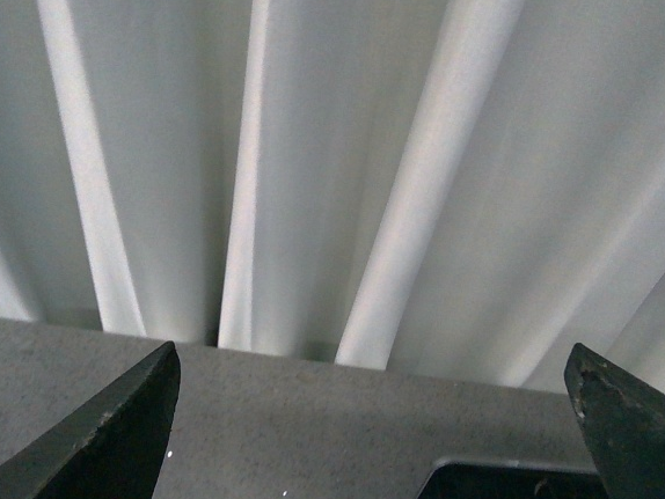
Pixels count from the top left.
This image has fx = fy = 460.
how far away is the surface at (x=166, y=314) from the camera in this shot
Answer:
47.2 centimetres
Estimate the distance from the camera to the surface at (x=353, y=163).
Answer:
41.8 centimetres
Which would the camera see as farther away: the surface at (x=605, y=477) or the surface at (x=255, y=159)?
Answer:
the surface at (x=255, y=159)
